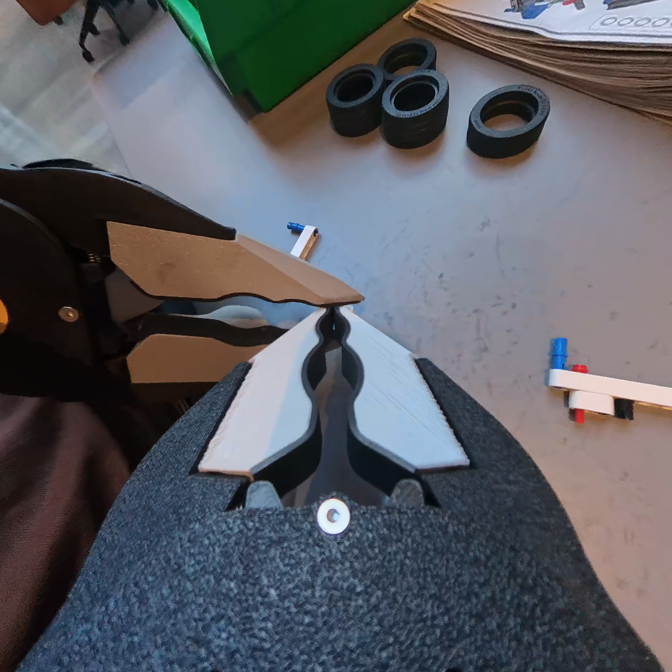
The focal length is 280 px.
The distance separating the surface at (x=299, y=228) and the surface at (x=541, y=216) is roughly 14.7 cm.
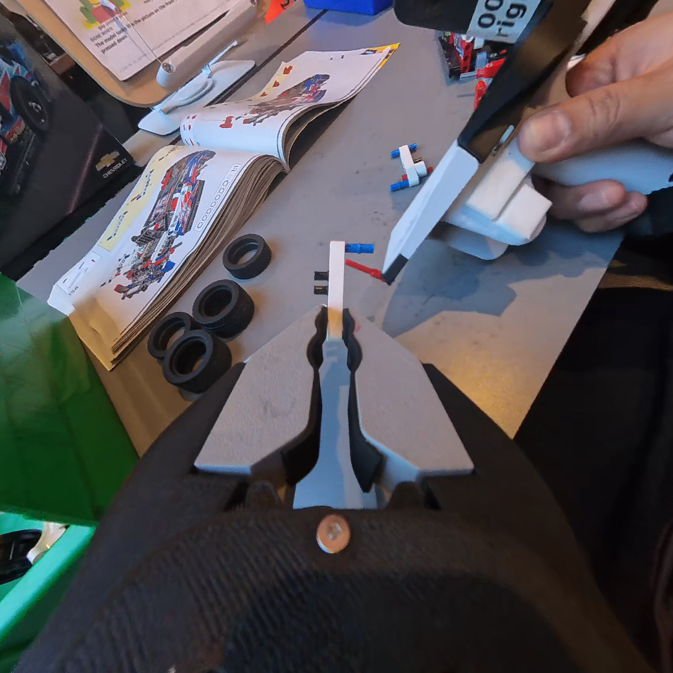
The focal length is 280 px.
The distance separating the surface at (x=94, y=549) and the surface at (x=291, y=187) is roughly 31.6 cm.
